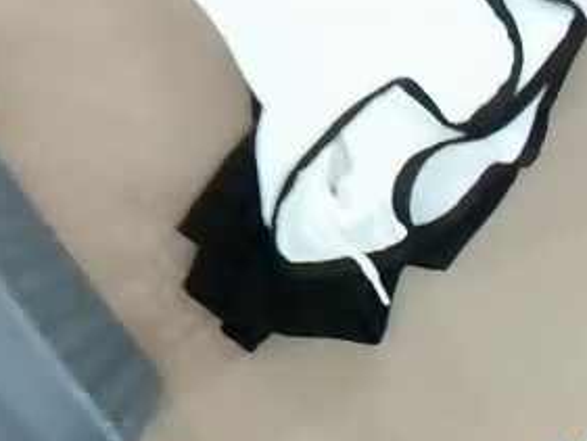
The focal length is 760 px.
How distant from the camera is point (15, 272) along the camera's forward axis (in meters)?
0.35

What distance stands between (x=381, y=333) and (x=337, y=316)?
0.03 meters

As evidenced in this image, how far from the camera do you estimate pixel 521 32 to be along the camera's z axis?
1.220ft

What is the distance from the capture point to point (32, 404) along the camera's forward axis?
0.44 m

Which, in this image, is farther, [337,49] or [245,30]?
[245,30]

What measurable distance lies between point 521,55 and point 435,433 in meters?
0.23

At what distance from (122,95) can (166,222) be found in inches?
3.13

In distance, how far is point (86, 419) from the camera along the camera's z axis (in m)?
0.44

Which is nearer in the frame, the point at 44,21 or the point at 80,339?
the point at 80,339

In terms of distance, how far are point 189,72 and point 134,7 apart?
5.2 cm

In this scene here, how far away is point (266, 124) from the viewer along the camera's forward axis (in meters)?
0.39

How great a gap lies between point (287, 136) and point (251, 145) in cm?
3.5

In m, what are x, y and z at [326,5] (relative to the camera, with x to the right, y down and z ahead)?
(0.017, -0.110, 0.377)

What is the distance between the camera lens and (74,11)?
43.3 cm

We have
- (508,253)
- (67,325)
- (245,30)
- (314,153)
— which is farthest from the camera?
(508,253)

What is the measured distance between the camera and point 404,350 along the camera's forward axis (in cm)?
43.8

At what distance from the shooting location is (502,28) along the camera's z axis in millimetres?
363

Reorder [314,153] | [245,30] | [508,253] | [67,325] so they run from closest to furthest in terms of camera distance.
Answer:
[314,153] → [67,325] → [245,30] → [508,253]

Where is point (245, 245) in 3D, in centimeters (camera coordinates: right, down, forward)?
(-2.6, 1.4, 41.5)

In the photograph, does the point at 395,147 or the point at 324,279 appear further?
the point at 324,279

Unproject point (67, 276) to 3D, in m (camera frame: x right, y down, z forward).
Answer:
(-0.128, 0.032, 0.417)

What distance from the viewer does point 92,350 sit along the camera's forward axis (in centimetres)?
37.7

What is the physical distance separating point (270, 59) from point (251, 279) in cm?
11.9
